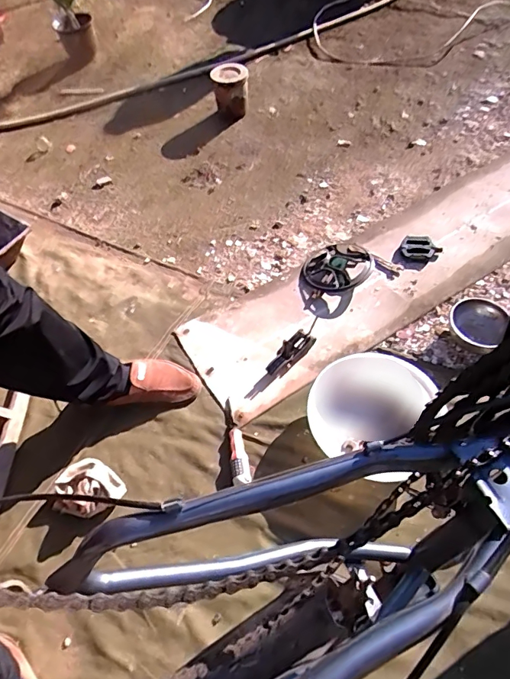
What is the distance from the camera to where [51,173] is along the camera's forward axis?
1523 millimetres

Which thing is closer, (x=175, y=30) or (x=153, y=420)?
(x=153, y=420)

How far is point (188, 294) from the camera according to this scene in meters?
1.137

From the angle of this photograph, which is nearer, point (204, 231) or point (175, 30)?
point (204, 231)

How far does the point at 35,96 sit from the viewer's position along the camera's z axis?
71.09 inches

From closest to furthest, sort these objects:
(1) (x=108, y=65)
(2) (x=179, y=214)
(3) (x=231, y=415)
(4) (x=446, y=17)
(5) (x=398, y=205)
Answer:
(3) (x=231, y=415)
(5) (x=398, y=205)
(2) (x=179, y=214)
(4) (x=446, y=17)
(1) (x=108, y=65)

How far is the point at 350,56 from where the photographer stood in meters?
1.658

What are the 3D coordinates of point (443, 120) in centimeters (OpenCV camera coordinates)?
(54.6, -63.7, 130.5)

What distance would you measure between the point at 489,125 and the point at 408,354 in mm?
754

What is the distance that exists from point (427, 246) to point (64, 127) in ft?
4.579

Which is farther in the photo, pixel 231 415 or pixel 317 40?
pixel 317 40

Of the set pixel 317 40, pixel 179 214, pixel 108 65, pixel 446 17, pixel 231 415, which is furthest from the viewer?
pixel 108 65

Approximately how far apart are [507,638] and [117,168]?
5.105 feet

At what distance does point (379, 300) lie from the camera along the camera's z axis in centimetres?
105.6

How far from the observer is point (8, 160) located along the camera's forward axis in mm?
1582

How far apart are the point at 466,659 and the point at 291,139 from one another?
1.418 m

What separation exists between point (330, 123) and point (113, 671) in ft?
4.955

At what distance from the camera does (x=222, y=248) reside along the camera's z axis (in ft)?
4.034

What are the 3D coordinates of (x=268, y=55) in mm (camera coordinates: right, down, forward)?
(52, -1112, 1758)

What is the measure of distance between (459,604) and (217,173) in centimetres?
135.3

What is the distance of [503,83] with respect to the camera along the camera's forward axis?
4.289 feet

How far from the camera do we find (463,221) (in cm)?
111.5

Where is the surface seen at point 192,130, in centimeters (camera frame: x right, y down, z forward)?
(-22.0, -73.9, 159.1)
